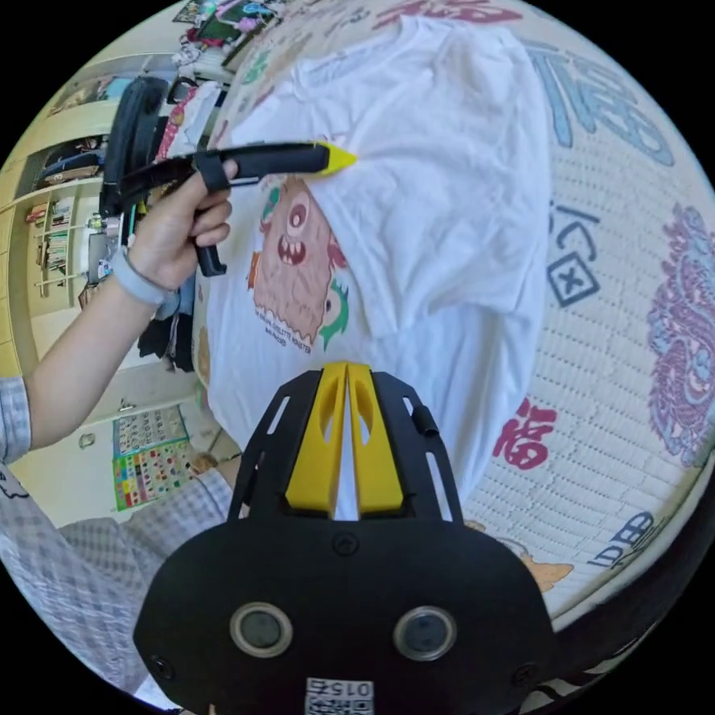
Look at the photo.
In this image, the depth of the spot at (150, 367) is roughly 184.2 centimeters.
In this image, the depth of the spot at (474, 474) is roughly 12.4 centimeters.
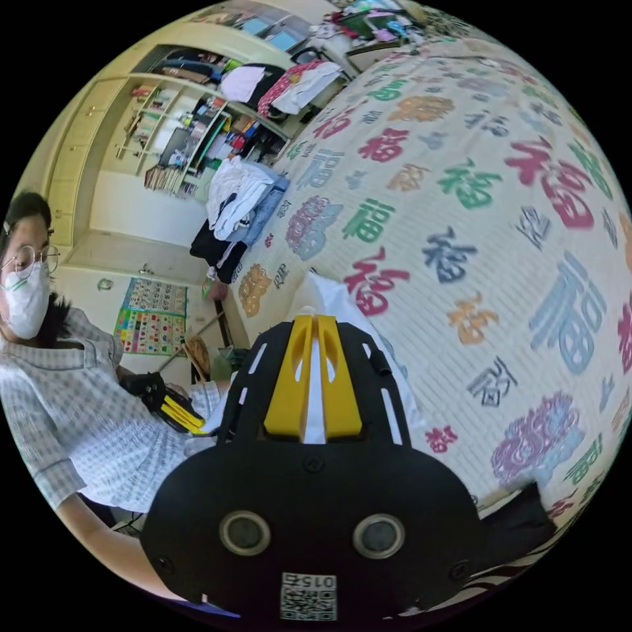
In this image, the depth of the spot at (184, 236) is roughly 190.1 centimeters.
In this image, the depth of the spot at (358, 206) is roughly 30.7 centimeters.
